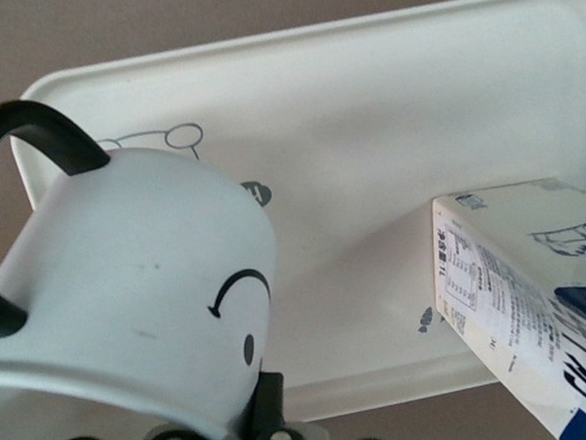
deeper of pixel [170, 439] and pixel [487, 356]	pixel [487, 356]
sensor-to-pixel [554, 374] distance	201 mm
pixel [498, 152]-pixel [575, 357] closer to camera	pixel [575, 357]
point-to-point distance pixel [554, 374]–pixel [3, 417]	201 mm
